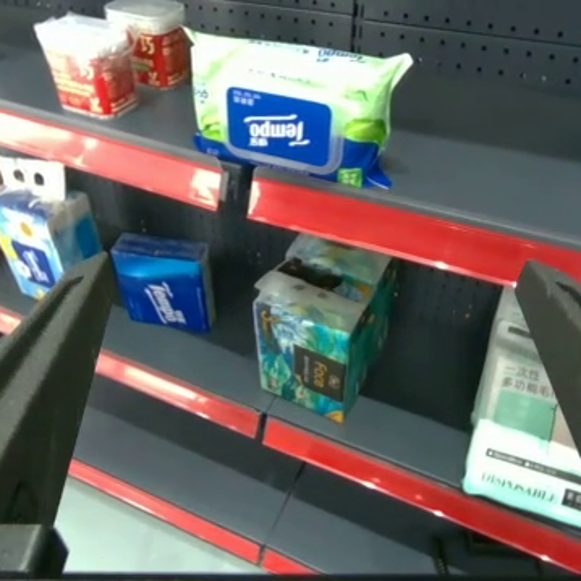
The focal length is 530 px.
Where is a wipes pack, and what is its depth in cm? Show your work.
Position in the image: (292, 99)
Endpoints: (195, 99), (388, 120)
Span in the image = √((388 - 195)² + (120 - 99)²) = 194 px
True span ≈ 17.1 cm
Distance = focal length · true span / span in the image = 530 · 17.1 / 194 = 46.7 cm
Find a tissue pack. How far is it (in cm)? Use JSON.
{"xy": [162, 269], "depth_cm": 81.1}
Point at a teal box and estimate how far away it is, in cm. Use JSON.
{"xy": [44, 227], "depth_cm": 82.3}
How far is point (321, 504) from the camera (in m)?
1.058
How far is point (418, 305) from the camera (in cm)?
90.2
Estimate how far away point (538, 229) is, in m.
0.421
